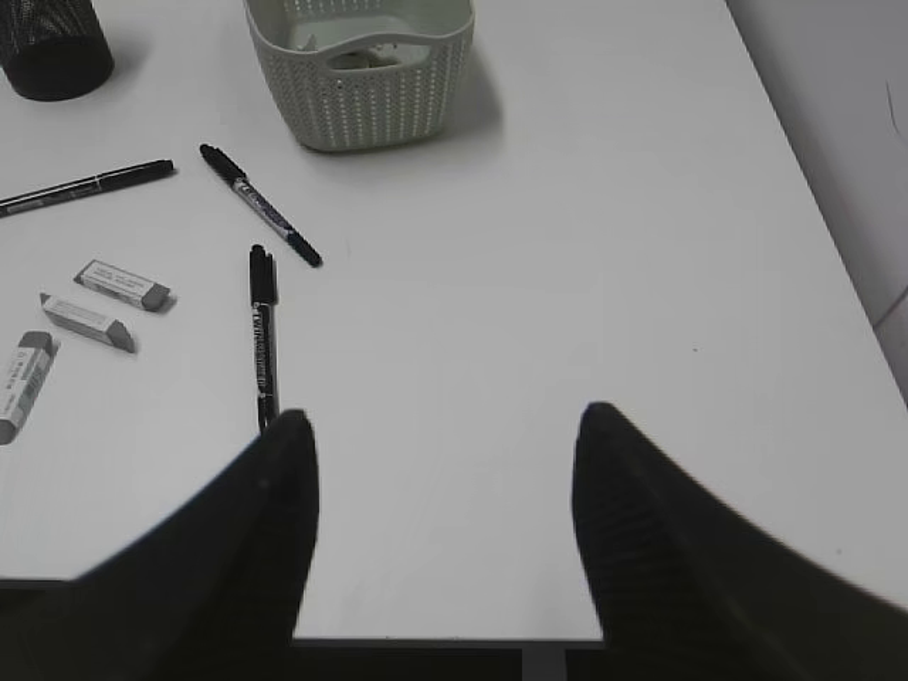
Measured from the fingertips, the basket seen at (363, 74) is 380 mm away.
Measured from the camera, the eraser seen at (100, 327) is 396 mm away.
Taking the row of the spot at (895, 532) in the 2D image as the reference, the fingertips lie above it.
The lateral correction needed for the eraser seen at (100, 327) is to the left.
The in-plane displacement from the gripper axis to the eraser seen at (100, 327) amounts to 193 mm to the left and 97 mm down.
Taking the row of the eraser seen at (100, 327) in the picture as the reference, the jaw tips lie below it.
